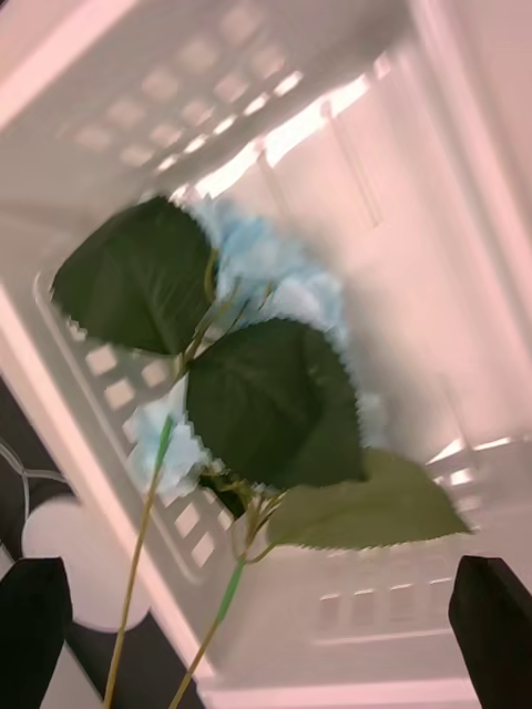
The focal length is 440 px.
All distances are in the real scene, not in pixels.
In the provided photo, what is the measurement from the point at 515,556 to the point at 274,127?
30.4 centimetres

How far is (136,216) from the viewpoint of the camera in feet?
0.81

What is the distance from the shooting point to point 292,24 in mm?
223

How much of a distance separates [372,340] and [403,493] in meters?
0.10

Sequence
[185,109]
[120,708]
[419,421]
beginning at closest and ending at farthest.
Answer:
[185,109] < [419,421] < [120,708]

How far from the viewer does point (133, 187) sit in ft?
0.99

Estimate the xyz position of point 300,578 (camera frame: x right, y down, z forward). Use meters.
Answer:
(0.028, 0.168, 0.323)

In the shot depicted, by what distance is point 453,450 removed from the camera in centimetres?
29.3

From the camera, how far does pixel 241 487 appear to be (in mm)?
253

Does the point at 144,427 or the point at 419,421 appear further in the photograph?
the point at 419,421

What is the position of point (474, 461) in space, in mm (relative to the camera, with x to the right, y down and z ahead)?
(142, 72, 290)

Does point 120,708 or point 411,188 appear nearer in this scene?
point 411,188

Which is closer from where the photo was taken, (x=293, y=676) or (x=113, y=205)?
(x=293, y=676)

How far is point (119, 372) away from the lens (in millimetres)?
293

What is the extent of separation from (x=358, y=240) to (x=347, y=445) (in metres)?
0.13

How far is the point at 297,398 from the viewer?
222 millimetres

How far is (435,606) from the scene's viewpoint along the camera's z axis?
0.837 feet

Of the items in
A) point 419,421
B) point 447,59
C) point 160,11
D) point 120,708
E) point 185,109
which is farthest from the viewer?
point 120,708

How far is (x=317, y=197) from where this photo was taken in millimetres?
278

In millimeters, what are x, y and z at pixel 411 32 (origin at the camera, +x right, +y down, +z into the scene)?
(77, -169, 225)

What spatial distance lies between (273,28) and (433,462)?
0.916 ft

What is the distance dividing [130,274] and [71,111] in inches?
3.33

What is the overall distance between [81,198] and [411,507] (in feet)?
0.94
